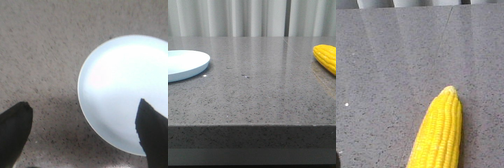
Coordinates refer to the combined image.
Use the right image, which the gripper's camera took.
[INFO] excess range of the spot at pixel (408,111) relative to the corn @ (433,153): 5.1 inches
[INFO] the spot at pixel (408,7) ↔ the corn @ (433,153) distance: 19.3 inches
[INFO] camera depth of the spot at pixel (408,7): 30.0 inches
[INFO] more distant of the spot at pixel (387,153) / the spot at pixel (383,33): The spot at pixel (383,33)
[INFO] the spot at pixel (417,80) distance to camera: 20.7 inches
